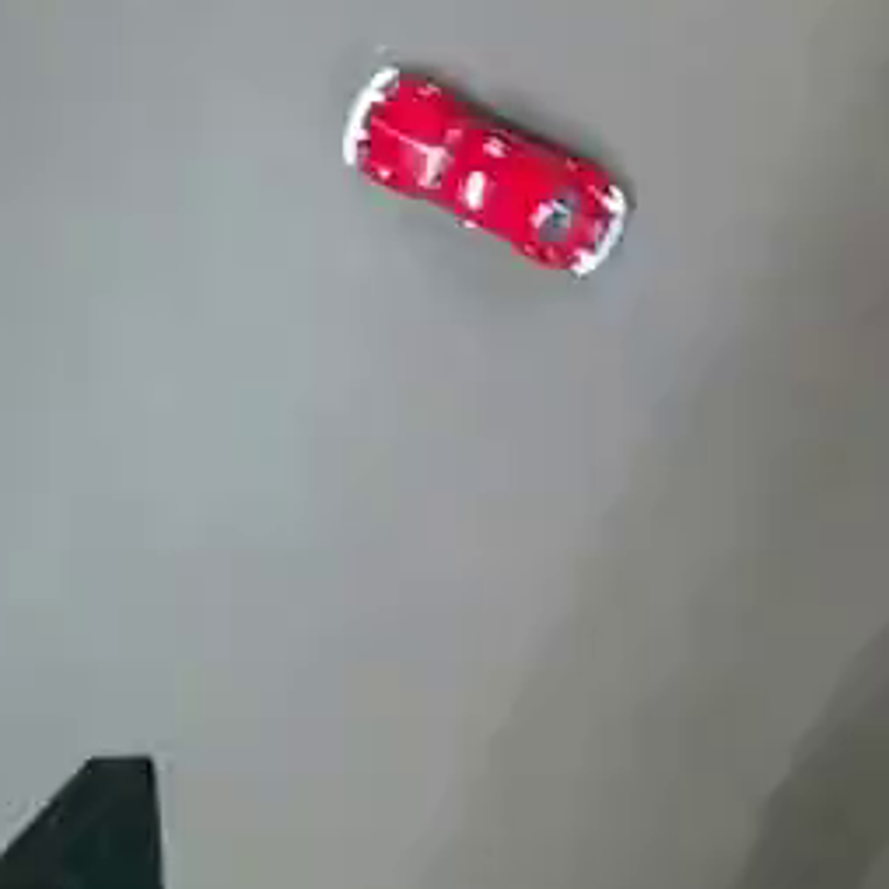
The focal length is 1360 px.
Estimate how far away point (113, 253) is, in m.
0.581
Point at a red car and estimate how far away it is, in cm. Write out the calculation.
Position in the image: (418, 134)
Edge pixels: (352, 105), (618, 238)
Span in the image = √((618 - 352)² + (238 - 105)²) = 297 px
Actual span ≈ 12.2 cm
Depth = focal length × actual span / span in the image = 1360 × 12.2 / 297 = 55.9 cm
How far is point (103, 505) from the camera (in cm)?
60.2
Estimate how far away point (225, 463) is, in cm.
59.8
